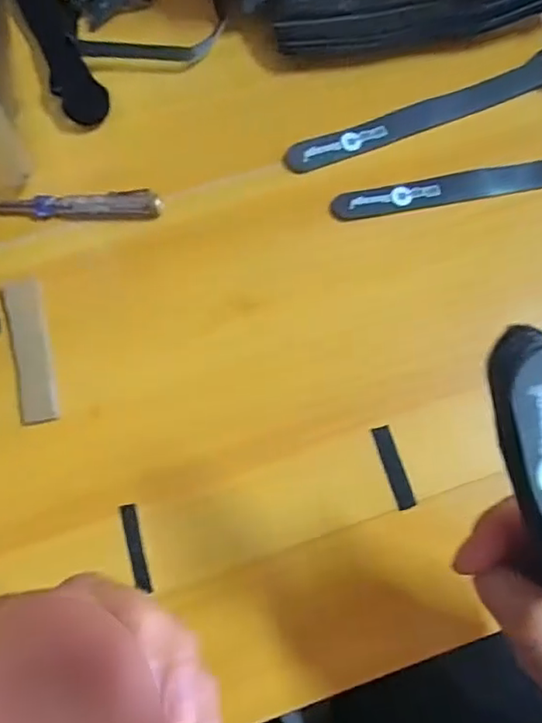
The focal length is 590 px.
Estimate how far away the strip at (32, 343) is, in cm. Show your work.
Opposite edges: (18, 280), (42, 423)
True size ≈ 8.4 cm
Apparent size = √((42 − 18)² + (423 − 280)²) = 145 px
Depth = focal length × true size / apparent size = 590 × 8.4 / 145 = 34.2 cm
